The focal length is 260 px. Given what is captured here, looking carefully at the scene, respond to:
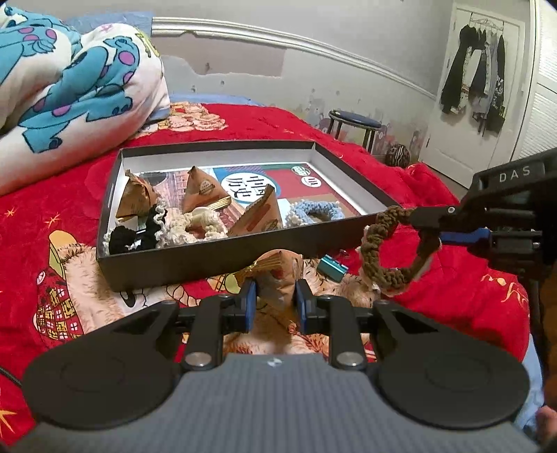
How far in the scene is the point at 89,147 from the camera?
33.5 centimetres

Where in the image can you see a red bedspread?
(265, 122)

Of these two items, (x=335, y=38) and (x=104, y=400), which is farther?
(x=335, y=38)

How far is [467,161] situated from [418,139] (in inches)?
24.60

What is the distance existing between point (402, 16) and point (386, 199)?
2199 millimetres

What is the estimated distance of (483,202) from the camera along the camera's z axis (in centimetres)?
11.3

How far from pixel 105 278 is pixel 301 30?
1552mm

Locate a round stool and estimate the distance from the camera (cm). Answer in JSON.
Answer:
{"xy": [355, 122], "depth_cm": 124.0}

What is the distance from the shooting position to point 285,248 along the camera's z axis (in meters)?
0.231

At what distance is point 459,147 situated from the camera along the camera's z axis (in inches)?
88.48

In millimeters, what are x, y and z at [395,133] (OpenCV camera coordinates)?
(1156, -843, 2195)

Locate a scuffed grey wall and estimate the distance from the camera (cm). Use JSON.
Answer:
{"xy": [244, 52], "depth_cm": 111.9}

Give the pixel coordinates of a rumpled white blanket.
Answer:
[63, 80]

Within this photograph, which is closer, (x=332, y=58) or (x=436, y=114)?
(x=332, y=58)

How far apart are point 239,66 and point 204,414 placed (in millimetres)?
1401

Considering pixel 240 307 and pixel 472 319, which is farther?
pixel 472 319

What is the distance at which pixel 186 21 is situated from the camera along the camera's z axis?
2.884ft

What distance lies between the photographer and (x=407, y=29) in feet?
5.042

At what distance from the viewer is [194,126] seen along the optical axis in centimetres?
53.7

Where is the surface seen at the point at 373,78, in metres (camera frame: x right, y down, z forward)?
(0.754, -1.096, 1.670)

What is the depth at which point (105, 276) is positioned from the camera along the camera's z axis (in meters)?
0.169
